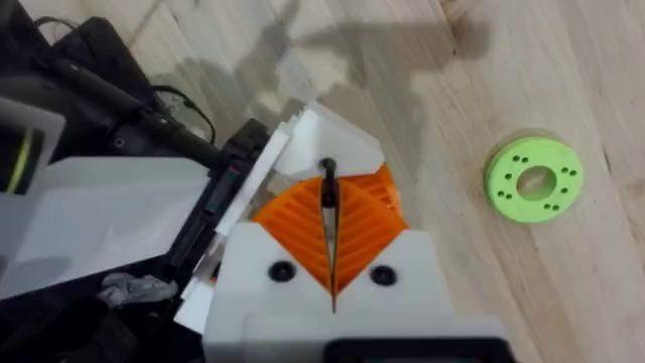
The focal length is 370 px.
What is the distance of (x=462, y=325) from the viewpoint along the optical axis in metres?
0.100

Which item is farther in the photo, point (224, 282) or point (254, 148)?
point (254, 148)

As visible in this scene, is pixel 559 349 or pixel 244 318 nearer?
pixel 244 318

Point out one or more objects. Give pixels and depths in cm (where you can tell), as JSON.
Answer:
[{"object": "white holder", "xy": [323, 136], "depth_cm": 19.8}, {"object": "lime-green ring", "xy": [533, 182]}, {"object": "thin black screw", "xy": [328, 187]}]

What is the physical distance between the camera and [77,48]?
361 mm

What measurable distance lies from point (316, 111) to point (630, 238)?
400 millimetres

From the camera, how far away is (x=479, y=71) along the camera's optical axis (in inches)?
13.85

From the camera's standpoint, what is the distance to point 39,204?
12.3cm

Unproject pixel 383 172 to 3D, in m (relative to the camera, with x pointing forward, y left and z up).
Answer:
(0.220, -0.034, 0.002)

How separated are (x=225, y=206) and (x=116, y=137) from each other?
0.223ft

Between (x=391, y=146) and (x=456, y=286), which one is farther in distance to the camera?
(x=456, y=286)

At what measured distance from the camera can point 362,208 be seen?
0.154 m

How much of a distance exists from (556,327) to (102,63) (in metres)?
0.582

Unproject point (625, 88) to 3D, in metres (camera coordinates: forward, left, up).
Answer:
(0.348, -0.282, 0.084)

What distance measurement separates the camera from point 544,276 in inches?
16.44

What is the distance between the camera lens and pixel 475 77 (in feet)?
1.161

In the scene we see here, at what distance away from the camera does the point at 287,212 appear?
152 mm

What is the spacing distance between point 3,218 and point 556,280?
1.588 ft
